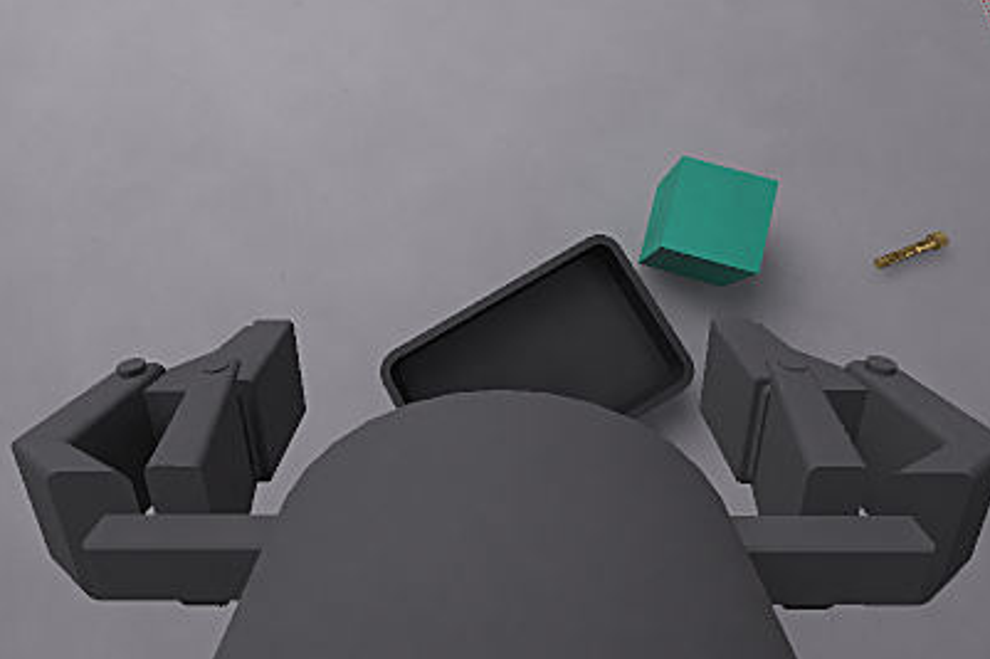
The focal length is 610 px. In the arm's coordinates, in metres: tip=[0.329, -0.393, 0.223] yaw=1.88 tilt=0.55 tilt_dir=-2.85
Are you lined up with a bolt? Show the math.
Bolt: pixel (914, 250)
Where the gripper would land: (498, 368)
Error right in the image ≈ 0.227 m
Error up in the image ≈ 0.062 m
Image right, in the arm's axes = (cos(yaw), sin(yaw)) = (cos(1.88), sin(1.88)) = (-0.304, 0.953)
Image up, in the arm's axes = (-sin(yaw), cos(yaw)) = (-0.953, -0.304)
Move = error right × image right + error up × image up = 0.227 × (-0.304, 0.953) + 0.062 × (-0.953, -0.304) = (-0.128, 0.197) m
Goal = tip + move = (0.329, -0.393) + (-0.128, 0.197) = (0.201, -0.196) m
Distance to move = √((-0.128)² + 0.197²) = 0.235 m
Lined up (within 0.02 m)? 0.235 ≥ 0.02, so no
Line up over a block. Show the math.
Block: pixel (709, 223)
Where the gripper would land: (498, 368)
Error right in the image ≈ 0.103 m
Error up in the image ≈ 0.068 m
Image right, in the arm's axes = (cos(yaw), sin(yaw)) = (cos(1.88), sin(1.88)) = (-0.304, 0.953)
Image up, in the arm's axes = (-sin(yaw), cos(yaw)) = (-0.953, -0.304)
Move = error right × image right + error up × image up = 0.103 × (-0.304, 0.953) + 0.068 × (-0.953, -0.304) = (-0.096, 0.077) m
Goal = tip + move = (0.329, -0.393) + (-0.096, 0.077) = (0.233, -0.316) m
Distance to move = √((-0.096)² + 0.077²) = 0.123 m
Lined up to begin with (within 0.02 m)? 0.123 ≥ 0.02, so no
